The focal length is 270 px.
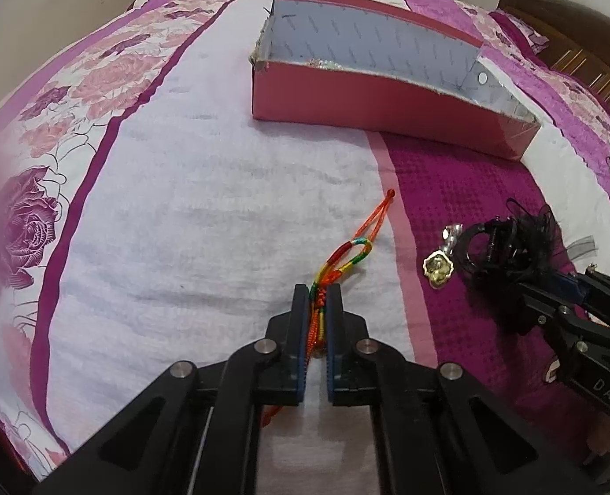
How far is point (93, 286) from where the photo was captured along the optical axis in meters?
0.11

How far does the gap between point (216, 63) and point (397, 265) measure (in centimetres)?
26.3

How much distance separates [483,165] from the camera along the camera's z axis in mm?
184

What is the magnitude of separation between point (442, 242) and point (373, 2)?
270 mm

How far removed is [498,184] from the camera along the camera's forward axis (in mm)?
175

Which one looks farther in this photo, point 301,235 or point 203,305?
point 301,235

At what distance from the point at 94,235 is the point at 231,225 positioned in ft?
0.27

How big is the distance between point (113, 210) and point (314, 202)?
118 mm

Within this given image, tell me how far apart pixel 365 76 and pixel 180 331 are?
0.574 feet

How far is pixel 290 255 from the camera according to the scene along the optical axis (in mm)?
130

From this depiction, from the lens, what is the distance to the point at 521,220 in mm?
111

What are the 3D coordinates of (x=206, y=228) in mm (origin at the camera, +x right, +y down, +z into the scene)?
(-50, -9, 130)

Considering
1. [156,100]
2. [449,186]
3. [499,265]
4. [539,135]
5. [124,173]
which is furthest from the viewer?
[539,135]

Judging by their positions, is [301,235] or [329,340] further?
[301,235]

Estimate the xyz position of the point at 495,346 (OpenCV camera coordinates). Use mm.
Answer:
(106, 59, 118)

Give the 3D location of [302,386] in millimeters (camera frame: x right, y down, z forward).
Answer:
(-1, 40, 70)

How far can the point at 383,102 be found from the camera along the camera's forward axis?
159mm

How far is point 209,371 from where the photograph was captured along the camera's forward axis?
7.4 centimetres

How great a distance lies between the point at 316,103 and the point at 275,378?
0.16m

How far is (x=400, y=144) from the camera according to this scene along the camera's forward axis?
0.18 meters

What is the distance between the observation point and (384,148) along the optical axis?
0.17 m

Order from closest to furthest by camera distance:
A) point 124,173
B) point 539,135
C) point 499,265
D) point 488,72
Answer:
1. point 499,265
2. point 124,173
3. point 488,72
4. point 539,135

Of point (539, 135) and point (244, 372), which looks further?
point (539, 135)
